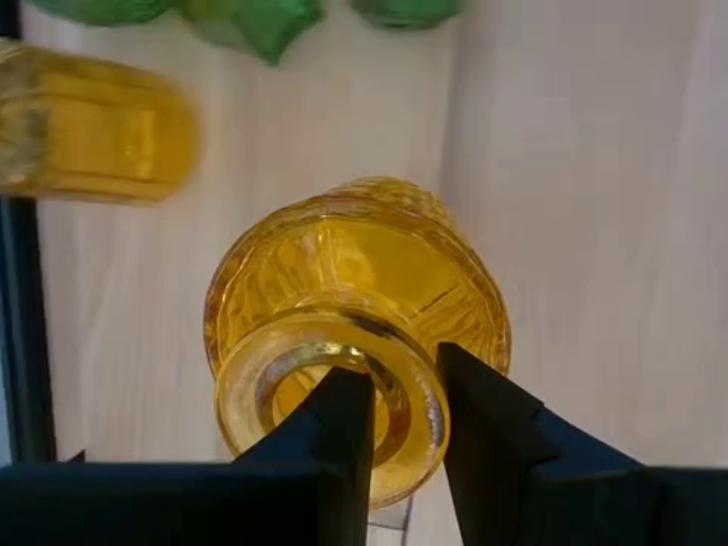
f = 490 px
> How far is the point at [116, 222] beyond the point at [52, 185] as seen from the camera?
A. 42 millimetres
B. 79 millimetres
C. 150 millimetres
B. 79 millimetres
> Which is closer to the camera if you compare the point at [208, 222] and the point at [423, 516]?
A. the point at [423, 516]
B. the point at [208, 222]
B. the point at [208, 222]
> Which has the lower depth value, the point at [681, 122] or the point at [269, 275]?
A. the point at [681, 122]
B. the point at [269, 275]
B. the point at [269, 275]
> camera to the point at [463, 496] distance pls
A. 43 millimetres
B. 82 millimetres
B. 82 millimetres
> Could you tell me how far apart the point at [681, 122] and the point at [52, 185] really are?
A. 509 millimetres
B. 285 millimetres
B. 285 millimetres
